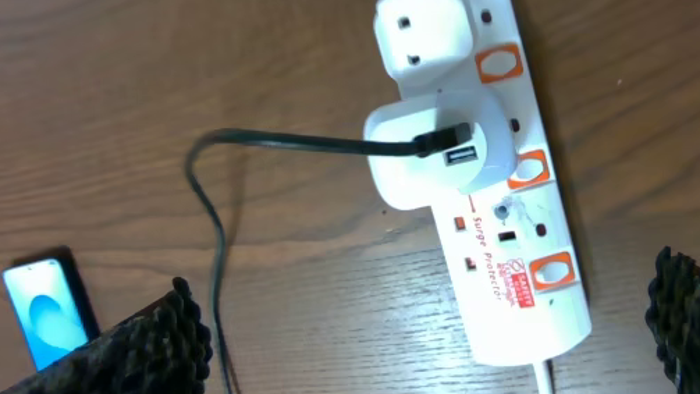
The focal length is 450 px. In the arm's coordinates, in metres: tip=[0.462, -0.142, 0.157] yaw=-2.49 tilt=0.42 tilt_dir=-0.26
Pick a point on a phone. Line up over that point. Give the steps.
Phone: pixel (45, 288)
Going straight down, the gripper lands at: (485, 190)
Offset right in the image ~ -0.351 m
Offset up in the image ~ -0.106 m
Image right, in the arm's axes = (cos(yaw), sin(yaw)) = (cos(-2.49), sin(-2.49)) = (-0.795, -0.606)
Image up, in the arm's axes = (-sin(yaw), cos(yaw)) = (0.606, -0.795)
Move = offset right * image right + offset up * image up = -0.351 * (-0.795, -0.606) + (-0.106) * (0.606, -0.795) = (0.215, 0.297) m
New position = tip + move = (0.462, -0.142) + (0.215, 0.297) = (0.677, 0.155) m
Distance to move = sqrt(0.215**2 + 0.297**2) = 0.367 m
Lined up before the move (within 0.02 m)? 0.367 >= 0.02, so no
